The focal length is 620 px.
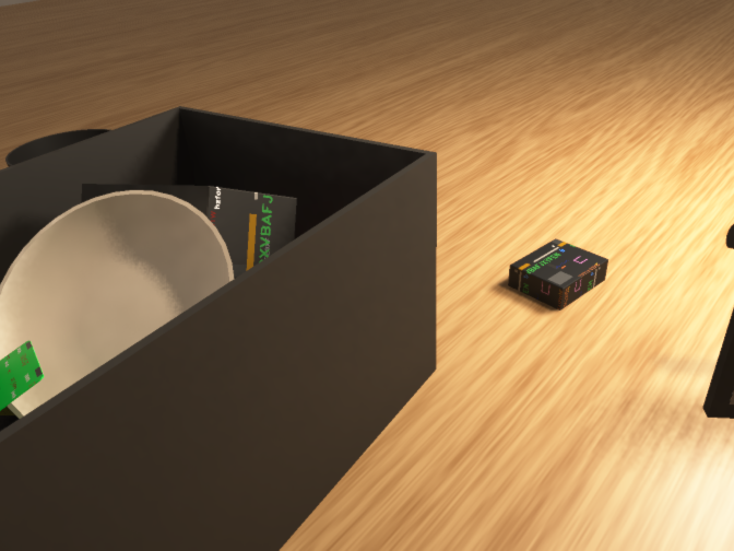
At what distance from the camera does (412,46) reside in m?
1.83

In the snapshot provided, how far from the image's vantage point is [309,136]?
54.3cm

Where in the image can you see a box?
(557, 273)

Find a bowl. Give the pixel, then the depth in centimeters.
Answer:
(103,284), 43.0 centimeters

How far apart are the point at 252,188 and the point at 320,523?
0.33 metres

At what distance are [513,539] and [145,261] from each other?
32.5 cm

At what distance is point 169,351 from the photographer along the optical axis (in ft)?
1.00

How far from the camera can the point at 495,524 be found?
1.475 feet

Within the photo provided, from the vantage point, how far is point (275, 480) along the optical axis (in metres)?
0.41

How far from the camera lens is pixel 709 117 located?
1.16 metres

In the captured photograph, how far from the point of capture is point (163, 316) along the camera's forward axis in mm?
414

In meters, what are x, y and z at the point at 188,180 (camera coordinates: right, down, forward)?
(-0.191, -0.101, 0.661)

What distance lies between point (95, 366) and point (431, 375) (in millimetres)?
304

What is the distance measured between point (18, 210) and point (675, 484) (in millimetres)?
572

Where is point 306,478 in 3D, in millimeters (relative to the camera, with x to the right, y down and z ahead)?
(-44, 146, 447)

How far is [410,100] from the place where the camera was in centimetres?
136.6
